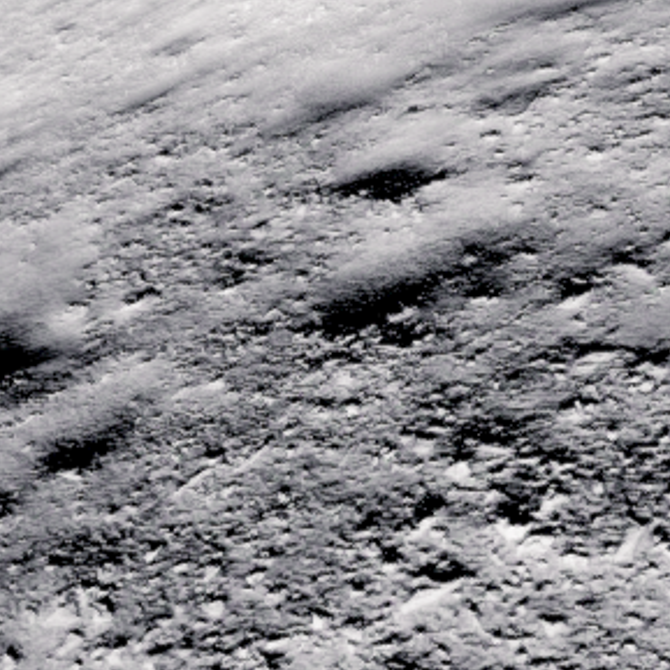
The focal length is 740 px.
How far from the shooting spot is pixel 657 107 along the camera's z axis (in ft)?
11.7

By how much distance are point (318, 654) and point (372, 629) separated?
0.54ft

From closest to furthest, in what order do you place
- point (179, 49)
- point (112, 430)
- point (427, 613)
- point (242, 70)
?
point (427, 613), point (112, 430), point (242, 70), point (179, 49)

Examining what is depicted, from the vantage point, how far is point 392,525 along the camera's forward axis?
7.40ft

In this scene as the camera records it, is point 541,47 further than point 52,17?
No

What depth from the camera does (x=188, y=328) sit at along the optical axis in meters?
3.68

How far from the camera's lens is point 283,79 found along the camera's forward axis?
222 inches

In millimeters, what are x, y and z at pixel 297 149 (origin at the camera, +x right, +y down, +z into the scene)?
(-190, -1106, 4701)

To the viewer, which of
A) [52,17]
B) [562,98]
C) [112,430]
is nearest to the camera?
[112,430]

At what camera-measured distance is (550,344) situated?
8.60 feet

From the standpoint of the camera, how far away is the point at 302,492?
252cm

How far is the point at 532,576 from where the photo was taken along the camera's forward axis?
6.42 feet

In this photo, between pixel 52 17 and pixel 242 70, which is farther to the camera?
pixel 52 17

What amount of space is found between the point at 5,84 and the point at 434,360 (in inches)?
293

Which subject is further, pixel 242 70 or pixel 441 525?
pixel 242 70

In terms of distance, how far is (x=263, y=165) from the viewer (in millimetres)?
4714

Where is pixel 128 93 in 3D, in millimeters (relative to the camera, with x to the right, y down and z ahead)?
(-1725, -2046, 6903)

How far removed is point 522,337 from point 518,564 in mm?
974

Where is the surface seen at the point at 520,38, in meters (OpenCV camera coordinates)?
(1.19, -1.83, 4.71)

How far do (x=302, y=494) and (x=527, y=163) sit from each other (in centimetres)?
208

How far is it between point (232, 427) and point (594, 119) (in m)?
2.36

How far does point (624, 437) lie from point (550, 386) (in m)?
0.35

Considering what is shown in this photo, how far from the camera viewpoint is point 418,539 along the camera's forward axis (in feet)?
7.15
